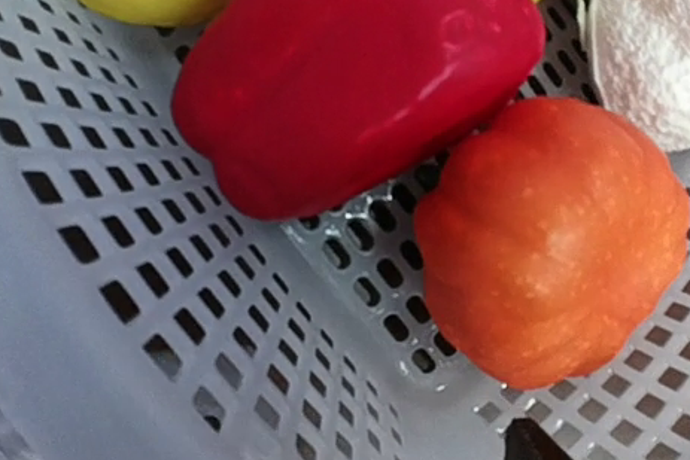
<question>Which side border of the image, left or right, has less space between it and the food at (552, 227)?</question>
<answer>Right</answer>
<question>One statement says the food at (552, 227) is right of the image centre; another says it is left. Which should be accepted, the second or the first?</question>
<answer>The first</answer>
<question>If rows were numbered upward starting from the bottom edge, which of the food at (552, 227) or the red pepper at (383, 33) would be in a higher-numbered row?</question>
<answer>The red pepper</answer>
